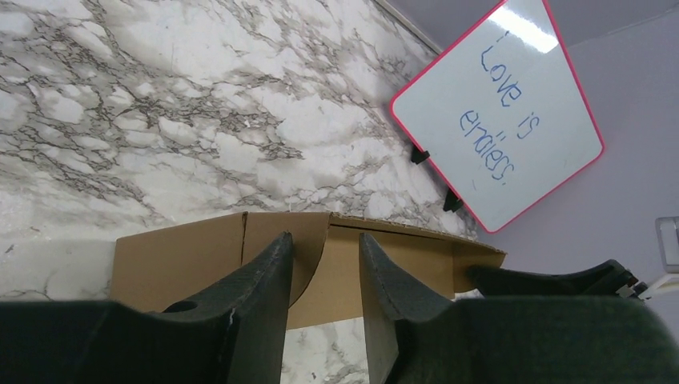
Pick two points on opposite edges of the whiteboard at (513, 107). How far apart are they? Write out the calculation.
True size ≈ 29.6 cm
Edges: (436, 169), (570, 63)
Size in pixels = √((570 − 436)² + (169 − 63)²) = 171 px
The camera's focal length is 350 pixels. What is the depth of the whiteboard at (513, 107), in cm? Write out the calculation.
Depth = focal length × true size ÷ size in pixels = 350 × 29.6 ÷ 171 = 60.6 cm
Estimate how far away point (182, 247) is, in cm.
22.4
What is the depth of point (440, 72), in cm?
57.7
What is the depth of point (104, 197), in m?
0.301
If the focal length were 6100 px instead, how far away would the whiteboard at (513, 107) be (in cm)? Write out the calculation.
Depth = focal length × true size ÷ size in pixels = 6100 × 29.6 ÷ 171 = 1055.9 cm
